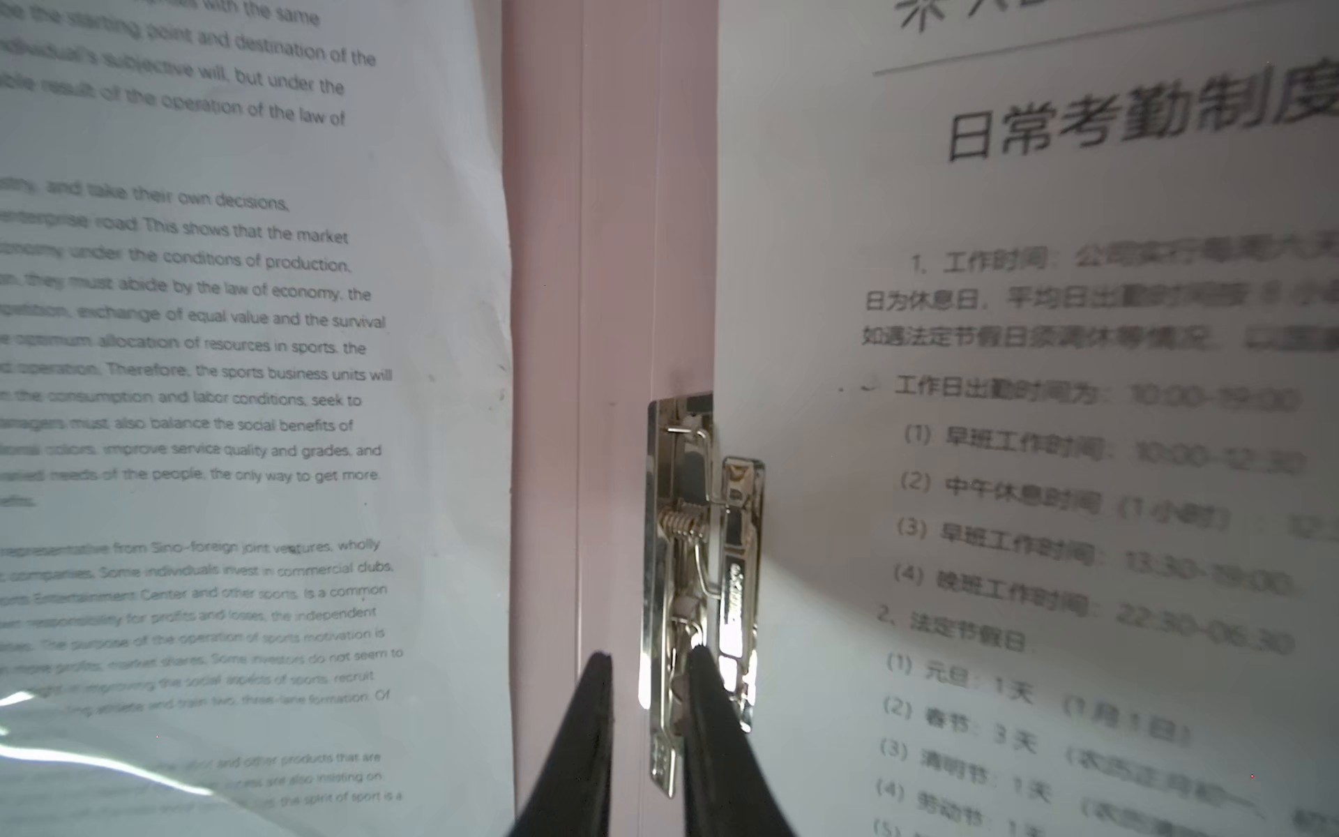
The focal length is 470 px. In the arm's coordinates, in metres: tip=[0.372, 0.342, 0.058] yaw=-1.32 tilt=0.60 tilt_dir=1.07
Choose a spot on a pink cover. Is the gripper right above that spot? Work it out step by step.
Pink cover: at (607, 106)
Spot straight below the gripper: (690, 600)
Offset right in the image ~ -0.024 m
Offset up in the image ~ 0.124 m
Image right, in the arm's axes = (cos(yaw), sin(yaw)) = (cos(-1.32), sin(-1.32)) = (0.248, -0.969)
Image up, in the arm's axes = (-sin(yaw), cos(yaw)) = (0.969, 0.248)
Move = offset right * image right + offset up * image up = -0.024 * (0.248, -0.969) + 0.124 * (0.969, 0.248) = (0.114, 0.054) m
Target = tip + move = (0.372, 0.342) + (0.114, 0.054) = (0.486, 0.396) m
Distance to move = sqrt(0.114**2 + 0.054**2) = 0.126 m
Lined up (within 0.02 m)? 0.126 >= 0.02, so no
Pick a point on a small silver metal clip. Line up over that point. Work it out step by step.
Small silver metal clip: at (704, 498)
Spot straight below the gripper: (690, 600)
Offset right in the image ~ 0.003 m
Offset up in the image ~ 0.026 m
Image right, in the arm's axes = (cos(yaw), sin(yaw)) = (cos(-1.32), sin(-1.32)) = (0.248, -0.969)
Image up, in the arm's axes = (-sin(yaw), cos(yaw)) = (0.969, 0.248)
Move = offset right * image right + offset up * image up = 0.003 * (0.248, -0.969) + 0.026 * (0.969, 0.248) = (0.026, 0.004) m
Target = tip + move = (0.372, 0.342) + (0.026, 0.004) = (0.398, 0.346) m
Distance to move = sqrt(0.026**2 + 0.004**2) = 0.026 m
Lined up before moving (within 0.02 m)? 0.026 >= 0.02, so no
